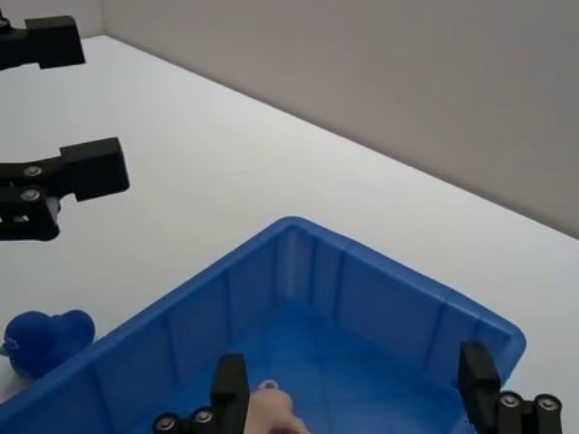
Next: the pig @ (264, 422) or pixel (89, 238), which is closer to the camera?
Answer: pig @ (264, 422)
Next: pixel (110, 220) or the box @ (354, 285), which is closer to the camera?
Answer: box @ (354, 285)
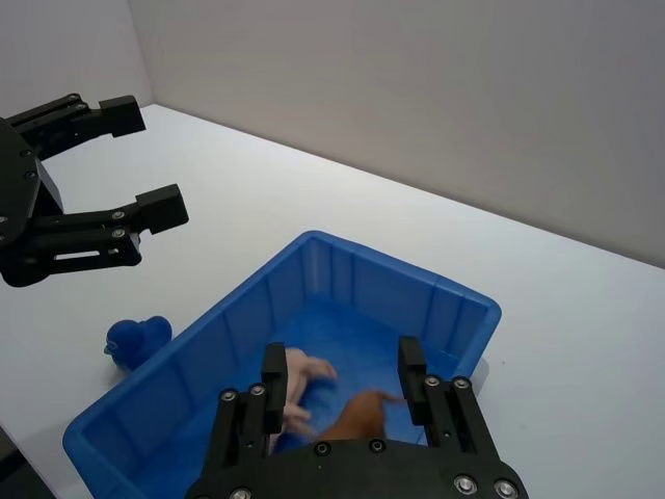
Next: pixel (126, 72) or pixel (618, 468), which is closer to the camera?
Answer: pixel (618, 468)
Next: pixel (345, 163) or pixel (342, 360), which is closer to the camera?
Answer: pixel (342, 360)
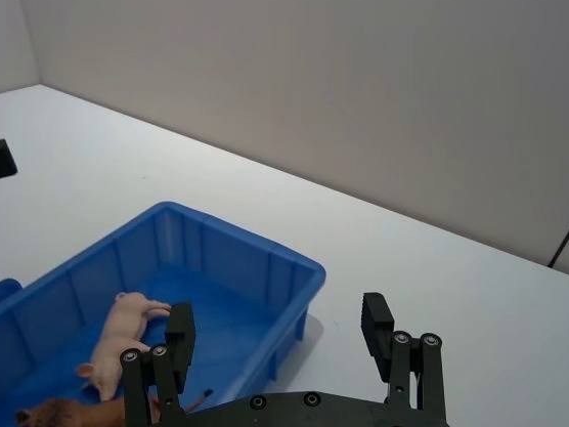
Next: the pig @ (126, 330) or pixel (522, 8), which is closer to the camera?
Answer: pig @ (126, 330)
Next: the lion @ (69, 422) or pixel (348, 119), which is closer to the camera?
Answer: lion @ (69, 422)
